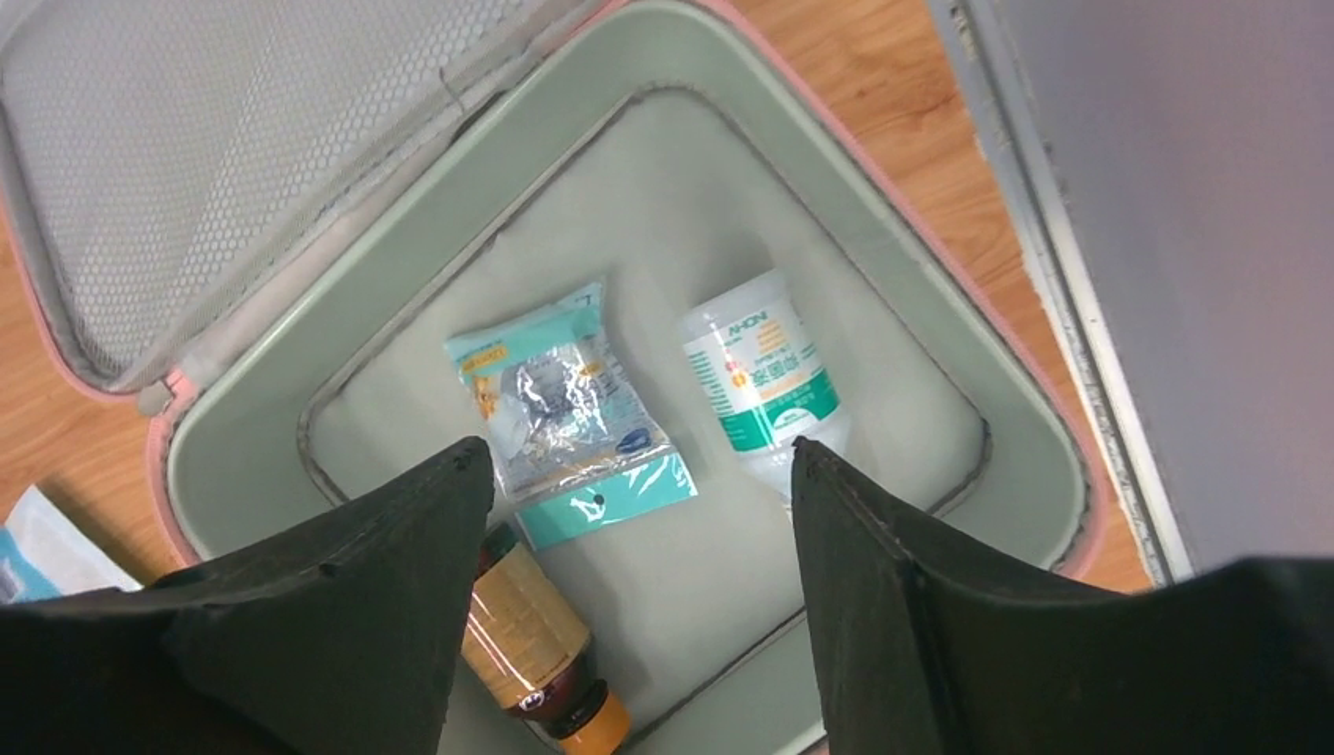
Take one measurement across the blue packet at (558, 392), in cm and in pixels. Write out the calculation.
Real size ≈ 9.2 cm
Edge pixels: (527, 313), (610, 522)
Size in pixels = √((610 − 527)² + (522 − 313)²) = 225 px
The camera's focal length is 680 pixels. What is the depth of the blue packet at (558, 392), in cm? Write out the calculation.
Distance from the camera = focal length × real size ÷ size in pixels = 680 × 9.2 ÷ 225 = 27.8 cm
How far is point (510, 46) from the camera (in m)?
0.186
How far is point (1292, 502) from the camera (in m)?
0.262
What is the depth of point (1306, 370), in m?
0.250
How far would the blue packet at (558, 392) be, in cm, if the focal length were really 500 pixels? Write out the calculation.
Distance from the camera = focal length × real size ÷ size in pixels = 500 × 9.2 ÷ 225 = 20.4 cm
